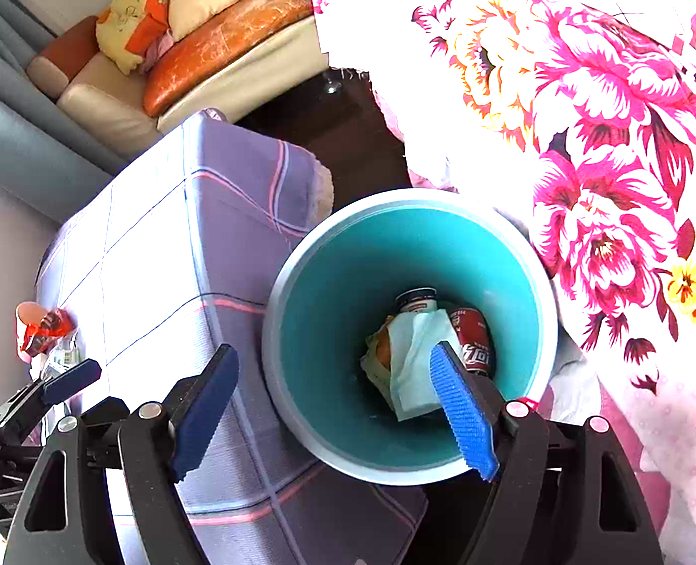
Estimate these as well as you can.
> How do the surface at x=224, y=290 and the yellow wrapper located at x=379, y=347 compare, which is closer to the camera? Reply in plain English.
The surface at x=224, y=290 is in front.
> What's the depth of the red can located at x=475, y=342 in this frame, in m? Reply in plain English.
That's 0.364 m.
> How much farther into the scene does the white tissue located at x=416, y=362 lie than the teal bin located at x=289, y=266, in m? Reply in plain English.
About 0.074 m.
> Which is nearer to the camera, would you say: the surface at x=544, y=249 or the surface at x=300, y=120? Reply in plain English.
It looks like the surface at x=544, y=249 is nearer.
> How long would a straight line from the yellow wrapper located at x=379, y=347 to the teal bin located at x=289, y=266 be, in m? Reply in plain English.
Best guess: 0.175 m.
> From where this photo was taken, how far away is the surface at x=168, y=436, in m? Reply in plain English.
That's 0.065 m.
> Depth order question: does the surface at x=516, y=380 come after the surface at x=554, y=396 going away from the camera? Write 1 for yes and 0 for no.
0
